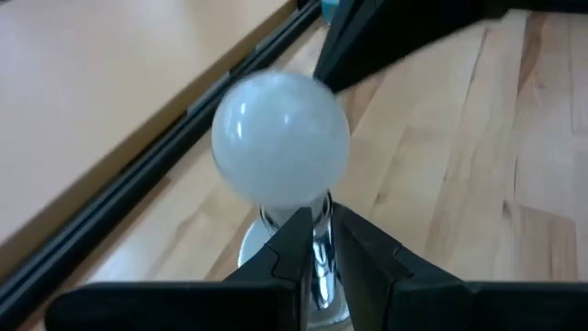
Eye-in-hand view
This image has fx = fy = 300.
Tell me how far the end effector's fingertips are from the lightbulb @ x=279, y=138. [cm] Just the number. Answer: 3.4
